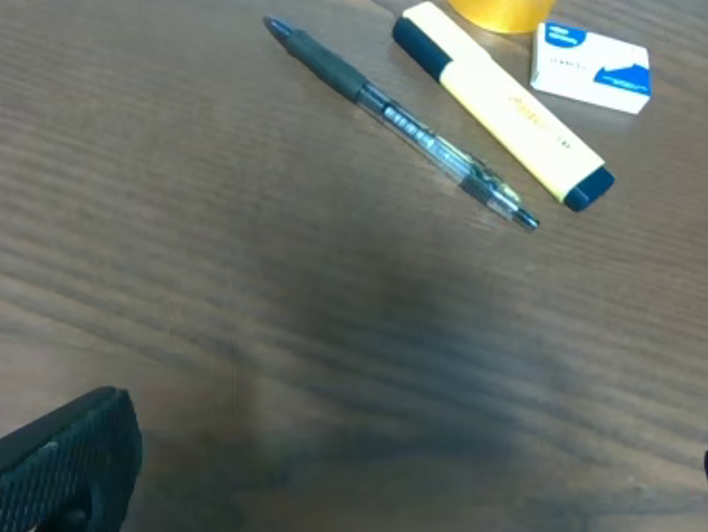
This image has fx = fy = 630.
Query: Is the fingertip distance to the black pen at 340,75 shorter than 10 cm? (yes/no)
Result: No.
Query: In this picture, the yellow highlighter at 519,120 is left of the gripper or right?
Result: right
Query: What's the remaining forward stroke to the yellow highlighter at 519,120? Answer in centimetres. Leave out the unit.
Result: 17.4
